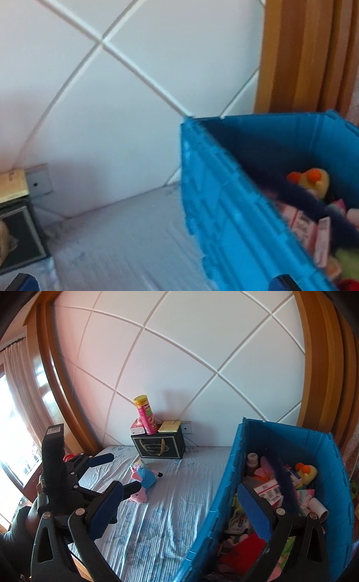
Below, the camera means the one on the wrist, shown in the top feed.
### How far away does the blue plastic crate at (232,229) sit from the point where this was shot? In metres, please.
0.353 m

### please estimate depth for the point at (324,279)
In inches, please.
8.5 in

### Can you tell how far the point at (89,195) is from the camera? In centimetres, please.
70.5 cm

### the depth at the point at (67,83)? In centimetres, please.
55.9 cm

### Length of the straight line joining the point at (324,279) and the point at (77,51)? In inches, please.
22.8 in

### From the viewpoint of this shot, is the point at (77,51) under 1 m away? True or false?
true

